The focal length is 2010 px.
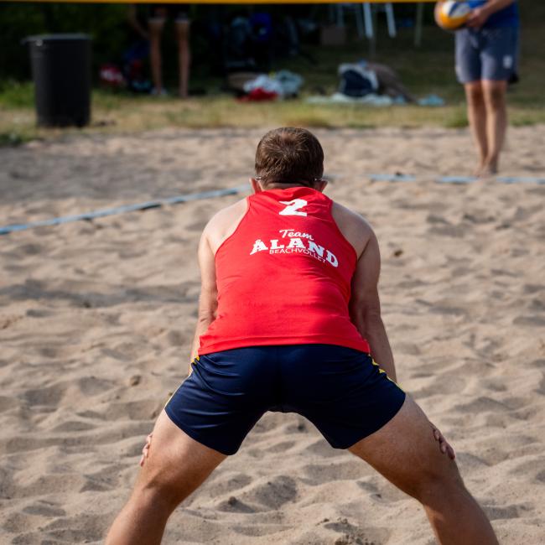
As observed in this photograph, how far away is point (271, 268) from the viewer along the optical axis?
4.73 m

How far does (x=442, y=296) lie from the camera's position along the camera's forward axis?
10102 millimetres

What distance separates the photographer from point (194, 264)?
451 inches

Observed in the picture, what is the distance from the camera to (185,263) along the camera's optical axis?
11.5 m

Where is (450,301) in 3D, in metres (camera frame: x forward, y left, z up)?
(9.95, -0.88, -0.14)

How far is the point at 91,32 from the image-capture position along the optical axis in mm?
28391

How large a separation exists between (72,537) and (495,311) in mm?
4171

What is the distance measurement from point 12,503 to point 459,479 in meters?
2.03

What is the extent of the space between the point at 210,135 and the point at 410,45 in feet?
53.1

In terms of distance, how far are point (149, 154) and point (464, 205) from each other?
224 inches

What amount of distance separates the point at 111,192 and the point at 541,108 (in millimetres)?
10355

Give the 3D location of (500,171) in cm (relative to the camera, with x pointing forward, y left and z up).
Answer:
(1608, -182, 81)

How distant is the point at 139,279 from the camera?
35.9 ft

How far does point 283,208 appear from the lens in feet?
16.3

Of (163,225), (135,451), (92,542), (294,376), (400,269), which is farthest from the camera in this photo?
(163,225)

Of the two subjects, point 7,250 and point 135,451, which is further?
point 7,250

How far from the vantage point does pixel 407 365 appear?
837cm

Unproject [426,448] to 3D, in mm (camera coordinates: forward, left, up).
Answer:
(4551, -348, -397)

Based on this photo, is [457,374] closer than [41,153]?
Yes

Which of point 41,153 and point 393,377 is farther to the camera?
point 41,153

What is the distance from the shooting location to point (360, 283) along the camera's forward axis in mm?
5160

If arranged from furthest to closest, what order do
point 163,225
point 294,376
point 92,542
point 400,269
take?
1. point 163,225
2. point 400,269
3. point 92,542
4. point 294,376

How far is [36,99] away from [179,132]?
1.66m
